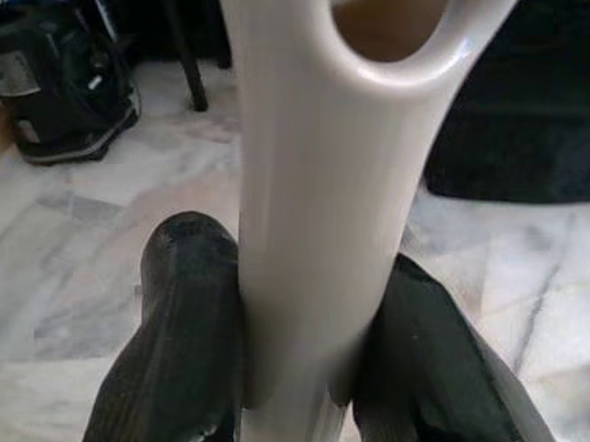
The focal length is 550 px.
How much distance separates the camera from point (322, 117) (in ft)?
0.188

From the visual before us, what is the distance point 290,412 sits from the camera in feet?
0.285

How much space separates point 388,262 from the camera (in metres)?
0.073

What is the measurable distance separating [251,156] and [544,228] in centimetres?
109.0

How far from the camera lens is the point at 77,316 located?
104.9cm

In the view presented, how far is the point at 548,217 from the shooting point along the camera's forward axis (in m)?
1.068

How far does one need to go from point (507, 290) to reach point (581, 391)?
0.193 meters

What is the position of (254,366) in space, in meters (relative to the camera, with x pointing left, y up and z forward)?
(0.006, -0.021, 0.081)

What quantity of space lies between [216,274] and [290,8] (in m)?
0.037

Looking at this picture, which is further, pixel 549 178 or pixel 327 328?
pixel 549 178

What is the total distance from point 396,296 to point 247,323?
0.070 feet

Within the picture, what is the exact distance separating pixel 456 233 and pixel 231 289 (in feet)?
3.421

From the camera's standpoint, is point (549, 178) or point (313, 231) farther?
point (549, 178)

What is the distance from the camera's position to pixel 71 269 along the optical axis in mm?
1148

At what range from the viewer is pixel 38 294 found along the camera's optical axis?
1106mm

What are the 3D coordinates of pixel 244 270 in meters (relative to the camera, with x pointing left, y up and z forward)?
(0.007, -0.006, 0.071)

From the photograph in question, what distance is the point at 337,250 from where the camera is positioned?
0.065 metres

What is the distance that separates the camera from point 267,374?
0.081m

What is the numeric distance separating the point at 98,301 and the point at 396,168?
109.7 centimetres

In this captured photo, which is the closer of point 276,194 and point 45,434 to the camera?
point 276,194

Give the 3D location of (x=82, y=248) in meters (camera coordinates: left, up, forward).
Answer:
(0.469, -0.061, 1.188)
